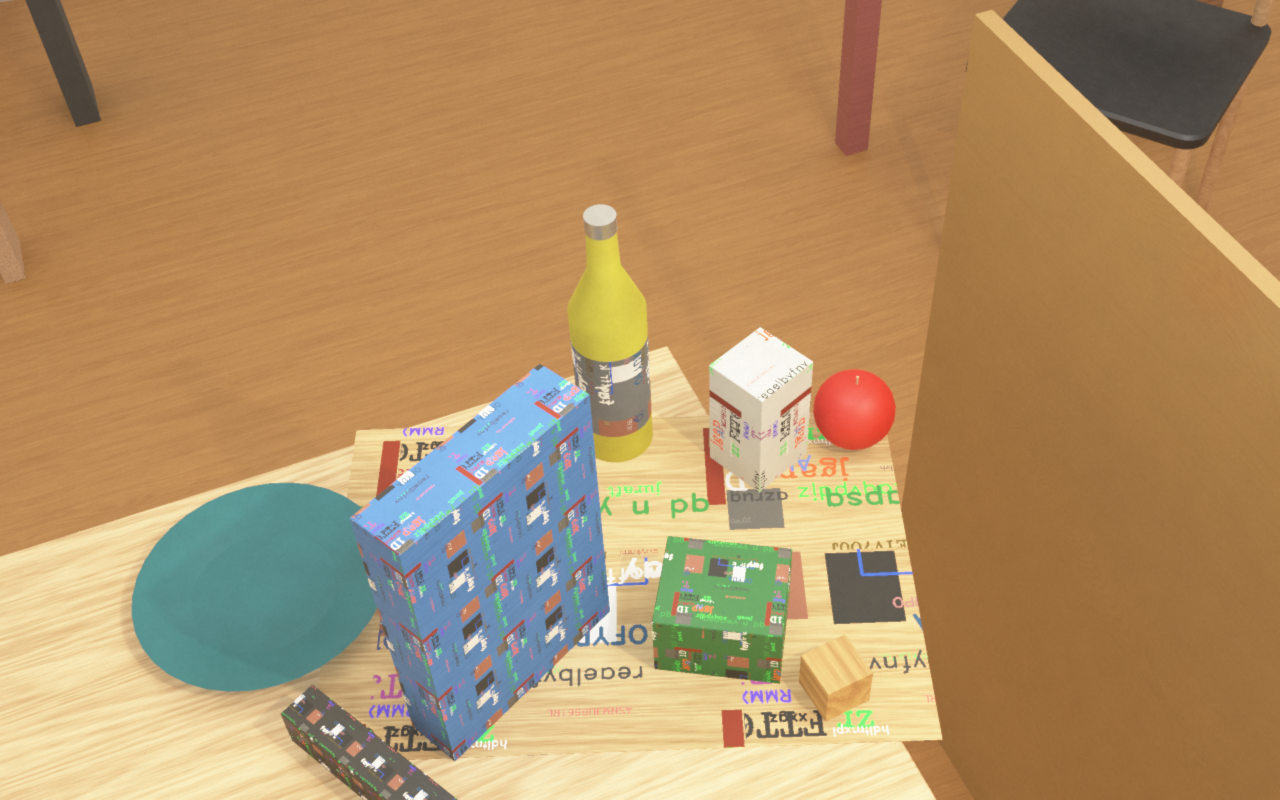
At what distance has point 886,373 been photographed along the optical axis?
272.5 centimetres

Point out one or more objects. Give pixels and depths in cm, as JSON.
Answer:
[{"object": "box", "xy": [489, 558], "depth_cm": 115.4}]

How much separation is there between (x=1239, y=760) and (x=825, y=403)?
535 mm

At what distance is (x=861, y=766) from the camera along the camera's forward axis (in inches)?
49.54

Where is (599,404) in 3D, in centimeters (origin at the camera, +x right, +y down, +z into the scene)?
(-4.0, 0.4, 144.0)

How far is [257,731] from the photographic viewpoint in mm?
1305

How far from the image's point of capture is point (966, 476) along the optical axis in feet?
5.97

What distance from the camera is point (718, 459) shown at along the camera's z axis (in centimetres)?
149.2

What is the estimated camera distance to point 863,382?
4.792ft

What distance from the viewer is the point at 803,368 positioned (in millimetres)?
1394

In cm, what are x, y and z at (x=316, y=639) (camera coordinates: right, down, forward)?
(-30.3, 22.5, 135.8)

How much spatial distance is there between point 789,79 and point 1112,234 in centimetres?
210.4

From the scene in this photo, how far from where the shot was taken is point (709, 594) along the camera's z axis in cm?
129.4

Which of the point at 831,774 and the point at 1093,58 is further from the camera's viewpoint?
the point at 1093,58

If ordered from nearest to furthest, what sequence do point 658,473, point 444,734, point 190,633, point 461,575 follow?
point 461,575
point 444,734
point 190,633
point 658,473

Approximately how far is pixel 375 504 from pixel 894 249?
80.47 inches

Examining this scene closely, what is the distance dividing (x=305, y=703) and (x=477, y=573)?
238mm

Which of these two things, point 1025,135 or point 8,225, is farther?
point 8,225
